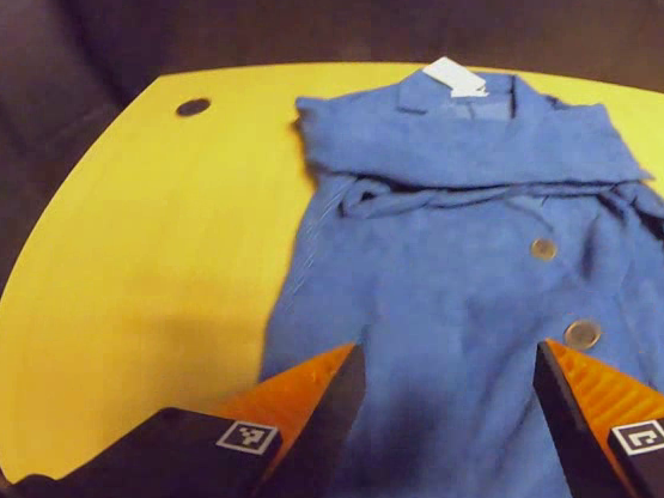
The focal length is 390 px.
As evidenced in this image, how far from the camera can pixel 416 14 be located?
0.435 meters

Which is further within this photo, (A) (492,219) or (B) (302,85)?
(B) (302,85)

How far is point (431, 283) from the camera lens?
0.259 m

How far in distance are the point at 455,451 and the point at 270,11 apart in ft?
1.956

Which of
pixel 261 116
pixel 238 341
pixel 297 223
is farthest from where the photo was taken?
pixel 261 116

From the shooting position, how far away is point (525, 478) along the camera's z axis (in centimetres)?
15.7

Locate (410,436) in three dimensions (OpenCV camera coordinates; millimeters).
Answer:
(36, 121, 190)

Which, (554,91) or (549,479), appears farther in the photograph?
(554,91)

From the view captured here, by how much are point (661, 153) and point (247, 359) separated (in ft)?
1.754

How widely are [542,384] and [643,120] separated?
0.553 meters

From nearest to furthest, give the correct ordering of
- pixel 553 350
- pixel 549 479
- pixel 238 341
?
pixel 553 350 → pixel 549 479 → pixel 238 341

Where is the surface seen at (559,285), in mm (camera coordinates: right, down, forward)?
(159, 33, 237)

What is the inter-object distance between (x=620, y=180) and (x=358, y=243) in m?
0.254

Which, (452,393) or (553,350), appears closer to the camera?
(553,350)

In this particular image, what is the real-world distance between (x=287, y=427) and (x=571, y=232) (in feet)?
0.917

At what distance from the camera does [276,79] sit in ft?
1.634

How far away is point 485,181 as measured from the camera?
0.297 metres

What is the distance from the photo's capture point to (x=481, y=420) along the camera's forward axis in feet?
0.615

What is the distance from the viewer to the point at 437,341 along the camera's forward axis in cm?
22.8

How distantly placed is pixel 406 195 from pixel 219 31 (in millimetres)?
441

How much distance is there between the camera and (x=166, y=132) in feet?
1.418

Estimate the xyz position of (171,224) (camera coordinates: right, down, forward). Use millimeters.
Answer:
(-147, -21, 326)

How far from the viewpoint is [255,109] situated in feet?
1.452
